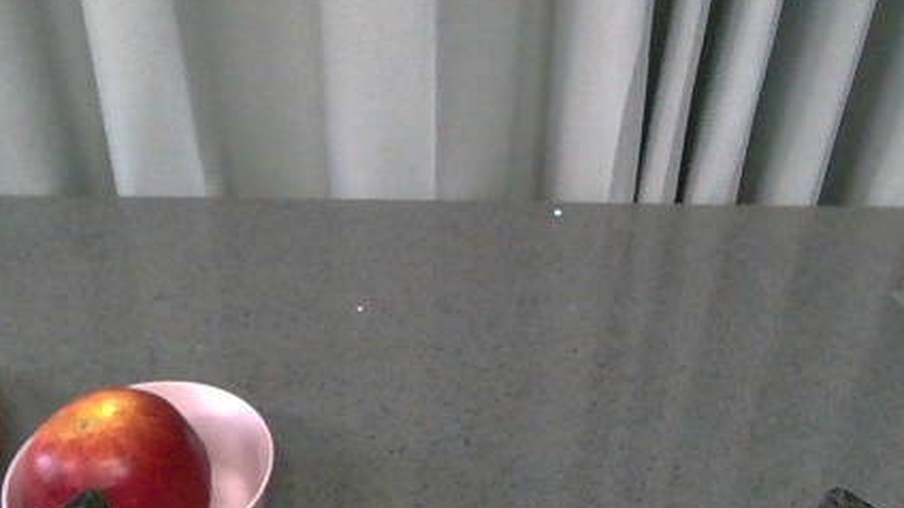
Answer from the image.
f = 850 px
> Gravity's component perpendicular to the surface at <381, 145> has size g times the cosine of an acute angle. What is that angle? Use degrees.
82°
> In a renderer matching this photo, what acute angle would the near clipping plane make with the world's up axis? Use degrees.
28°
